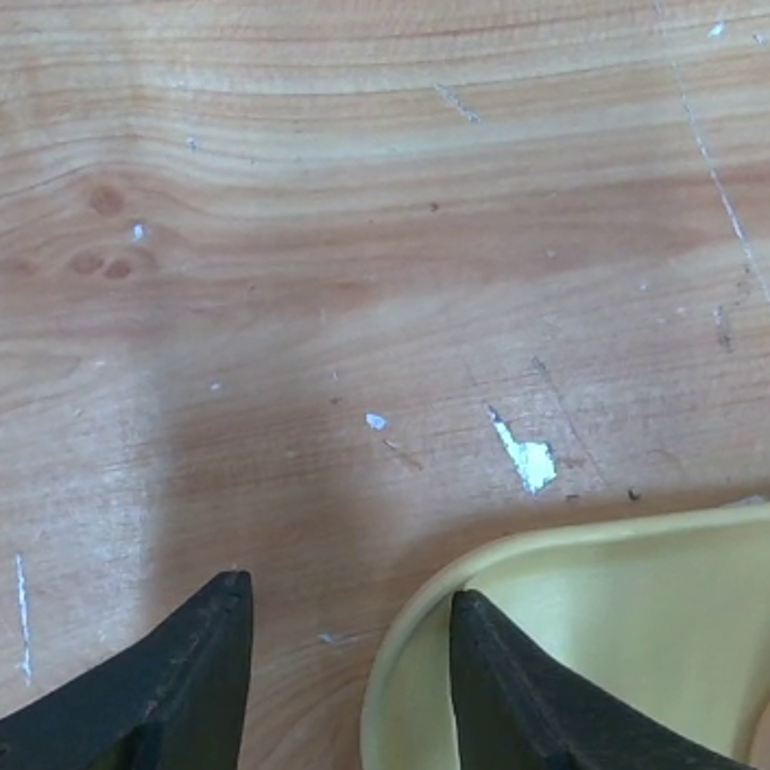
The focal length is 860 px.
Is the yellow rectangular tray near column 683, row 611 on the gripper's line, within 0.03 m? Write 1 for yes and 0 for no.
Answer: 0
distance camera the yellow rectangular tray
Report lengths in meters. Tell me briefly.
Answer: Estimated at 0.160 m.
